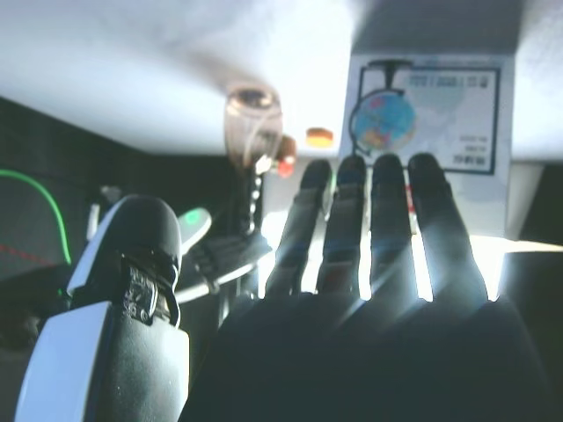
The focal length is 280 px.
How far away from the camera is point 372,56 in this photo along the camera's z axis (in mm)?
257

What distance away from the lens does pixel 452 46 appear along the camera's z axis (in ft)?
0.758

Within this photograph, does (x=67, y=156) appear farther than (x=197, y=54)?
Yes

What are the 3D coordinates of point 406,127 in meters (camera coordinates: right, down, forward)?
(0.096, -0.076, 0.246)

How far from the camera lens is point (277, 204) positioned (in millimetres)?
709

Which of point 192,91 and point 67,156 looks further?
point 67,156

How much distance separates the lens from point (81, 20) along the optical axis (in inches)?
9.72

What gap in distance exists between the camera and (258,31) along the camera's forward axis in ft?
0.799

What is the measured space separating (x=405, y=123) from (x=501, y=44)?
0.098 metres

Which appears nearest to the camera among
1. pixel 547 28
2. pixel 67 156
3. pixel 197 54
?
pixel 547 28

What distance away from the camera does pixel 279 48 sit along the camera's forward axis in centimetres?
26.5

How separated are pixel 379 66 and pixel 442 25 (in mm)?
59

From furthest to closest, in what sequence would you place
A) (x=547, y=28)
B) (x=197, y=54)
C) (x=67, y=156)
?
(x=67, y=156) → (x=197, y=54) → (x=547, y=28)

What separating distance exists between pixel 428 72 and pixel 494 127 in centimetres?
7.4

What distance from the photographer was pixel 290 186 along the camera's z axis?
693 millimetres

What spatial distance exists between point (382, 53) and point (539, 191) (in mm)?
516

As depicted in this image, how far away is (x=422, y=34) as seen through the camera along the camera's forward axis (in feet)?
0.733

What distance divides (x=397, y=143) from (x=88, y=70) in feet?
1.270

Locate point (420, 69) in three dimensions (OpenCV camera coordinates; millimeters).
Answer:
(109, -130, 246)

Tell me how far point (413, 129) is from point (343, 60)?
10.1 cm

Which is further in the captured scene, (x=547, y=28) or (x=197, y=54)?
(x=197, y=54)

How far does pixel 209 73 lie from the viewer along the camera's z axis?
323 millimetres

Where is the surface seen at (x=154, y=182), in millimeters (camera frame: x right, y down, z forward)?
(-450, -96, 852)
